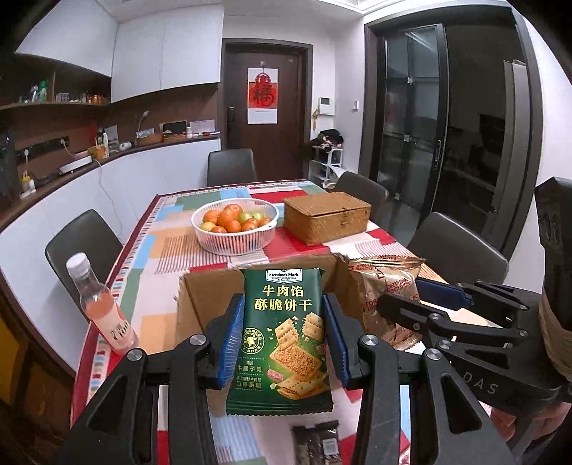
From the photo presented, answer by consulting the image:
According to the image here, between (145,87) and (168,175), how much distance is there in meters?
0.861

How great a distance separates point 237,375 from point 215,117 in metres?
2.239

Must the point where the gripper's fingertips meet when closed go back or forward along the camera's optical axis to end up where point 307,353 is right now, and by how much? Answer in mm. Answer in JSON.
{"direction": "back", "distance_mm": 30}

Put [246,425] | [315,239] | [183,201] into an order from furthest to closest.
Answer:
[183,201] > [315,239] > [246,425]

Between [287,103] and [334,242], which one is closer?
[334,242]

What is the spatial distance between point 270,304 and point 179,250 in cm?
54.9

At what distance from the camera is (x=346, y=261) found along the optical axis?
1.014 feet

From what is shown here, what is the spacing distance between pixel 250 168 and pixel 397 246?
52.73 inches

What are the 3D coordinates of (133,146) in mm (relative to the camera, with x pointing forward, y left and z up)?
(1598, 1435, 929)

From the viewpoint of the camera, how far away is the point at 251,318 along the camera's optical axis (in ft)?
0.369

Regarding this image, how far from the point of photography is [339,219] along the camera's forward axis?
2.041ft

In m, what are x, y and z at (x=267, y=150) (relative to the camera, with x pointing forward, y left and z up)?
(2.334, 0.182, 1.058)

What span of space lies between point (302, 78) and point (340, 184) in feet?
5.791

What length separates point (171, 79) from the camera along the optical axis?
1.275 metres

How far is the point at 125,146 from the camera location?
1.470m

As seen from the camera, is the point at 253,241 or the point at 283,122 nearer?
the point at 253,241

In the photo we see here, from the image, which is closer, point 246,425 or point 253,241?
point 246,425

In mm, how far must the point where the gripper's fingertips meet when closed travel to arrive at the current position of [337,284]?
225

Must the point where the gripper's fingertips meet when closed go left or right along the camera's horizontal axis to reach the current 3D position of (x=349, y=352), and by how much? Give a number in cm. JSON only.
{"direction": "right", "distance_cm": 2.6}

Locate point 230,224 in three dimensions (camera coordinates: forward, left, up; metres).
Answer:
(0.559, 0.138, 0.050)

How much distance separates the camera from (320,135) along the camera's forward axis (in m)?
2.144

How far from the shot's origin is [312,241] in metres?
0.612

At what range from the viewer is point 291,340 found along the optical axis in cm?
10.5

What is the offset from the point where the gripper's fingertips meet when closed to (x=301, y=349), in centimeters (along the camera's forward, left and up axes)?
(-2.8, -0.9, -1.9)

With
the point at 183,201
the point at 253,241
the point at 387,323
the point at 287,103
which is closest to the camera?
the point at 387,323

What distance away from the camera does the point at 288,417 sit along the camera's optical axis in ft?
0.766

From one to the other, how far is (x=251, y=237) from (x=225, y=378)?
489 millimetres
